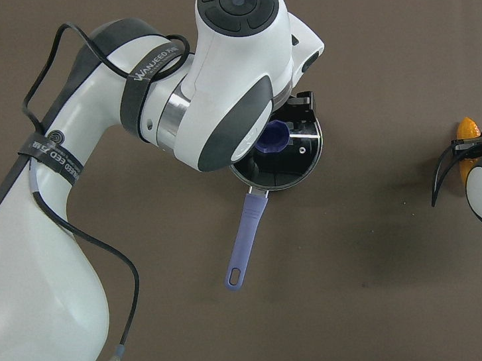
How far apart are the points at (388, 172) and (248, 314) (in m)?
0.369
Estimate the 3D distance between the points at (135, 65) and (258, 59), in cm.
11.0
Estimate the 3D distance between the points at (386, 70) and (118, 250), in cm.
61.0
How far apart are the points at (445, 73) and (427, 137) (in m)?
0.132
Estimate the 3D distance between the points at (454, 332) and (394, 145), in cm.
35.7
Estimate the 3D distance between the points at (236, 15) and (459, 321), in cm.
70.2
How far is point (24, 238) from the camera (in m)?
0.355
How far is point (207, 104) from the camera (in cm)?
39.5
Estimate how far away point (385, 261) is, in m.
0.841
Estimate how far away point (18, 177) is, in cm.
38.2
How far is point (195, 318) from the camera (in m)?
0.830
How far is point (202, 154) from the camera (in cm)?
40.7
